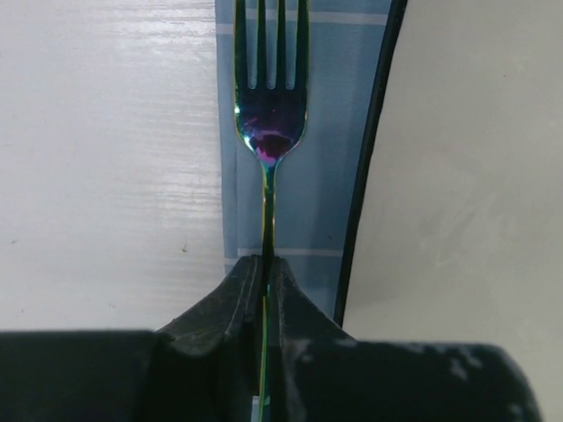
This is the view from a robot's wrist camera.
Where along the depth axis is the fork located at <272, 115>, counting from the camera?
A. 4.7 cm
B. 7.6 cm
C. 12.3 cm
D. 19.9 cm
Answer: C
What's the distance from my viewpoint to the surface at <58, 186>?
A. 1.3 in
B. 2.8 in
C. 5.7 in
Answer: C
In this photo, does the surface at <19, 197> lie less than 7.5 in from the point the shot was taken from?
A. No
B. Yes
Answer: B
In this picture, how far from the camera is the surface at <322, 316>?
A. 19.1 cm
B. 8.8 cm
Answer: B
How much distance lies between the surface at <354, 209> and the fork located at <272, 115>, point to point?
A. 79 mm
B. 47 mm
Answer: B
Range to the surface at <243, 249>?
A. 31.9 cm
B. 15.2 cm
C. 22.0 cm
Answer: B
